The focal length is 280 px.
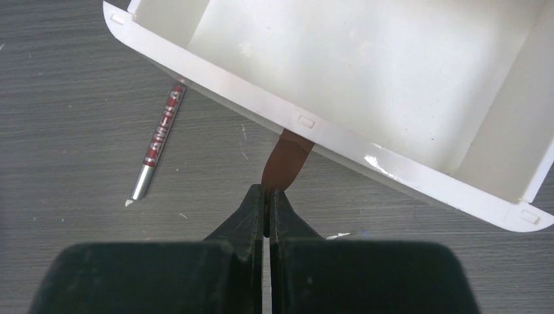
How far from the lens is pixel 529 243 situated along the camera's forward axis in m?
0.28

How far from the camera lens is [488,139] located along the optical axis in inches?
9.27

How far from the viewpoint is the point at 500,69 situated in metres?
0.26

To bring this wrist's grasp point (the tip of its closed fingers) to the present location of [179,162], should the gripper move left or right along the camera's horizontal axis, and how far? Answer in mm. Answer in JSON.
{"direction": "left", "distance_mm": 101}

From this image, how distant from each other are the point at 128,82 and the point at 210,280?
1.121ft

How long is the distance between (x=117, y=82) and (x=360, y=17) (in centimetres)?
27.2

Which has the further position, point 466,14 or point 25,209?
point 25,209

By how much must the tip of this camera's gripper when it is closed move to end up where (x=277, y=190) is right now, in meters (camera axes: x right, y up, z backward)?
(0.005, 0.004, 0.015)

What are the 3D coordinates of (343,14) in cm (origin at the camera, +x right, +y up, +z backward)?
(6.9, 14.4, -27.7)

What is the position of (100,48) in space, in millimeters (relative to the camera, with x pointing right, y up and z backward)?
(-199, 129, -320)

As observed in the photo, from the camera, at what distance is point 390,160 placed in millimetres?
160

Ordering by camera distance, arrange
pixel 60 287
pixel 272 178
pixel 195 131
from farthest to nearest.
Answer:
1. pixel 195 131
2. pixel 272 178
3. pixel 60 287

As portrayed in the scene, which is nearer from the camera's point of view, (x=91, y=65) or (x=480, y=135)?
(x=480, y=135)

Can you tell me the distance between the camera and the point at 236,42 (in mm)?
284

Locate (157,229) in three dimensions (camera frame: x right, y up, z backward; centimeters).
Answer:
(-12.9, -7.6, -31.3)

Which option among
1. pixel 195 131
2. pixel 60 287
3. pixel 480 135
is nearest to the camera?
pixel 60 287

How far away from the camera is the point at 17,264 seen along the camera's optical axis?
12.83 inches

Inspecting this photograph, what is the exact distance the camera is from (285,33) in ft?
0.92

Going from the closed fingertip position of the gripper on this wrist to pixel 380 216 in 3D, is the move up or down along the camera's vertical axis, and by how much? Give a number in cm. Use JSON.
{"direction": "down", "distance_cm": 4.0}

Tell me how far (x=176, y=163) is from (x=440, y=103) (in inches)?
10.86

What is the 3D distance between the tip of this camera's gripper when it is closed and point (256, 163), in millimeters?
157

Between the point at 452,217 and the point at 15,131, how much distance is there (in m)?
0.50

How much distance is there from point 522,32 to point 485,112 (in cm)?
8.1

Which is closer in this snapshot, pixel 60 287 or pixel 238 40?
pixel 60 287

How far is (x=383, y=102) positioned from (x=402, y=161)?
12.9 centimetres

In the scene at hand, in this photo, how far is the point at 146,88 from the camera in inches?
12.42

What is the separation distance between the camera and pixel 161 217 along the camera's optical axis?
31.2 cm
